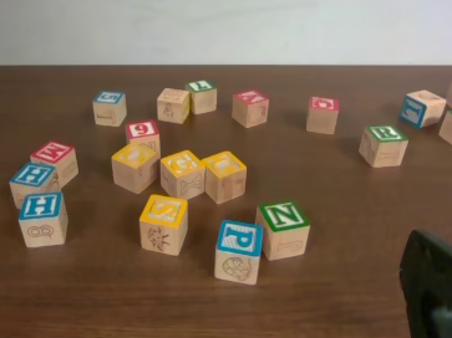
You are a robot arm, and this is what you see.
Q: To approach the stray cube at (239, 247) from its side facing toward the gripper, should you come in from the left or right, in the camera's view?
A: left
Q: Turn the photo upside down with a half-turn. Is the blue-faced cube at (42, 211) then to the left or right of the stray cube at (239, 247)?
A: right
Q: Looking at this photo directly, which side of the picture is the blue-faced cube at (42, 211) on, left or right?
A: left
